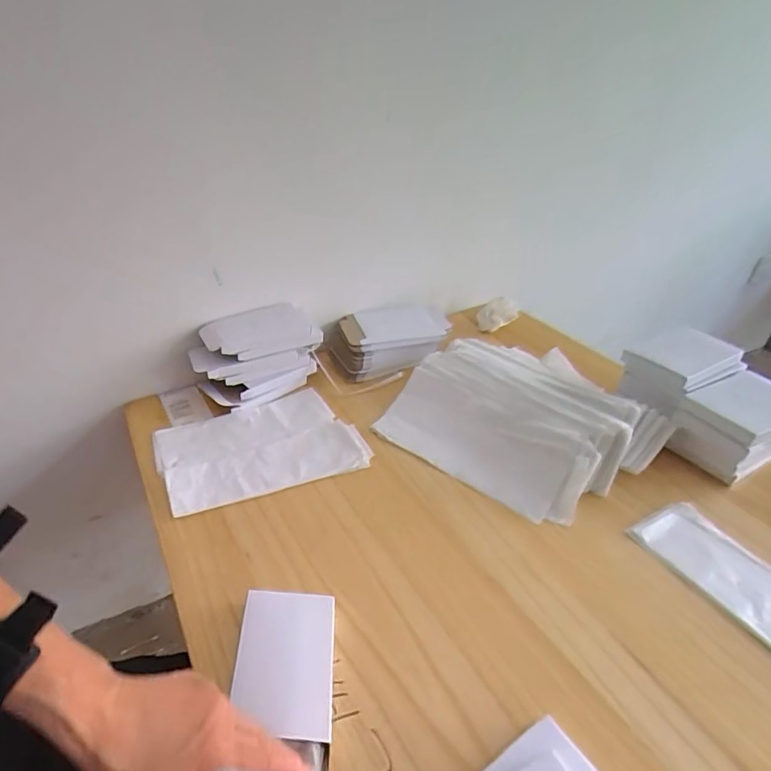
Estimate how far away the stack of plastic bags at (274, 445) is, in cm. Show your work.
Edges: (162, 478), (354, 426)
True span: about 27.0 cm
Span in the image = sqrt((354 - 162)^2 + (478 - 426)^2) = 199 px
Focal length: about 490 px
Distance from the camera = focal length * true span / span in the image = 490 * 27.0 / 199 = 66.5 cm
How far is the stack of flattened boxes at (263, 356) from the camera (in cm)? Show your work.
Edges: (192, 368), (323, 335)
True span: about 21.0 cm
Span in the image = sqrt((323 - 192)^2 + (368 - 335)^2) = 135 px
Distance from the camera = focal length * true span / span in the image = 490 * 21.0 / 135 = 76.2 cm
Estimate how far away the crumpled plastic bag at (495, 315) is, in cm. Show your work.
Edges: (477, 326), (516, 304)
True span: about 8.5 cm
Span in the image = sqrt((516 - 477)^2 + (326 - 304)^2) = 45 px
Distance from the camera = focal length * true span / span in the image = 490 * 8.5 / 45 = 92.6 cm
